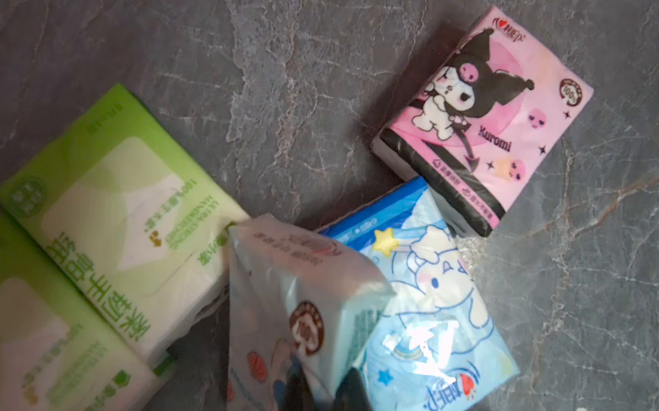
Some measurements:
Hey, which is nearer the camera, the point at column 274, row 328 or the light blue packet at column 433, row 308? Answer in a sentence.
Between the point at column 274, row 328 and the light blue packet at column 433, row 308, the one closer to the camera is the point at column 274, row 328.

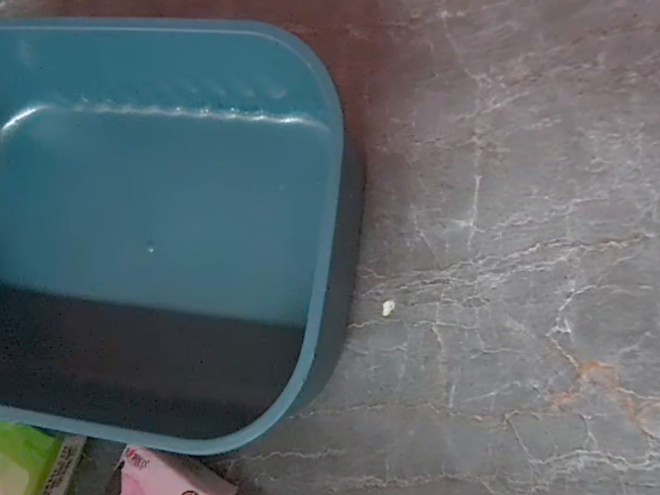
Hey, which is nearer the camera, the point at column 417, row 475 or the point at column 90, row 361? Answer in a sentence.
Between the point at column 417, row 475 and the point at column 90, row 361, the one closer to the camera is the point at column 417, row 475.

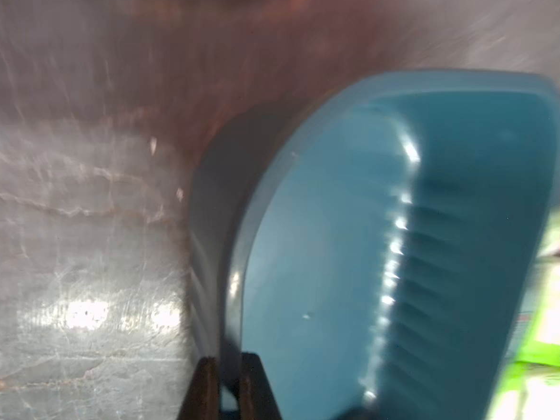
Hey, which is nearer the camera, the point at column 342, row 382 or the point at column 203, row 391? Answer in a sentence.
Between the point at column 342, row 382 and the point at column 203, row 391, the one closer to the camera is the point at column 203, row 391.

